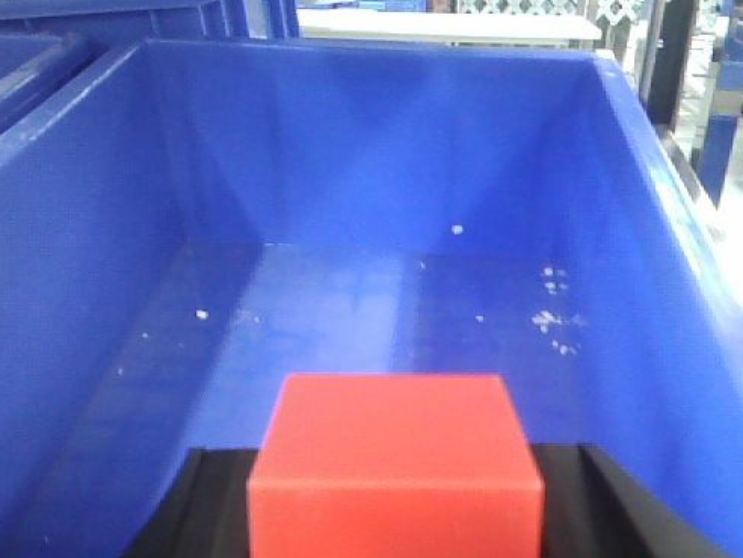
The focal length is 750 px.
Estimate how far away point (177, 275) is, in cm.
58.0
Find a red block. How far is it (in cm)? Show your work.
Position in the image: (394, 523)
Edges: (248, 527), (542, 527)
Size in pixels = 542 - 248 = 294 px
Physical size: about 3.2 cm
Depth = focal length * physical size / size in pixels = 750 * 3.2 / 294 = 8.2 cm
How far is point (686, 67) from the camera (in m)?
0.856
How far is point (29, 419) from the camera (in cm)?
40.2
